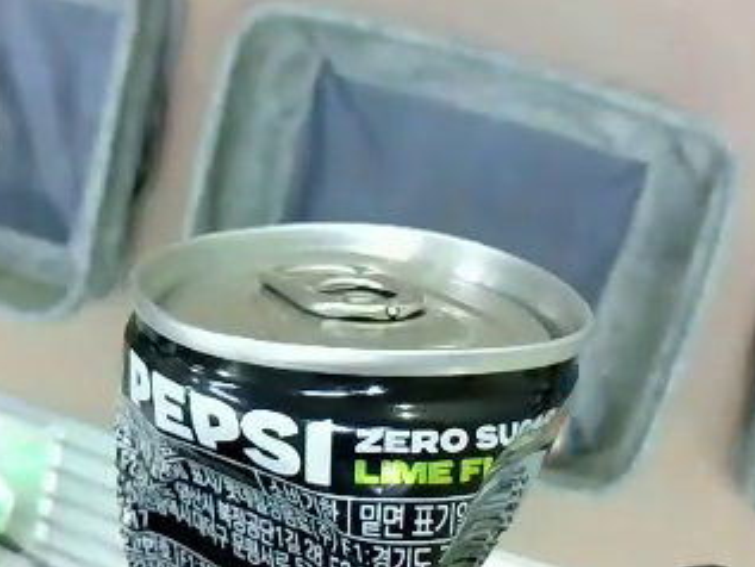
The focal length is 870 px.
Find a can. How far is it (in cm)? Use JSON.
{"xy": [348, 387], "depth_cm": 7.9}
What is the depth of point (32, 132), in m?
0.56
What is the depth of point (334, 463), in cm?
8.1
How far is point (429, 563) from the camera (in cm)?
8.5
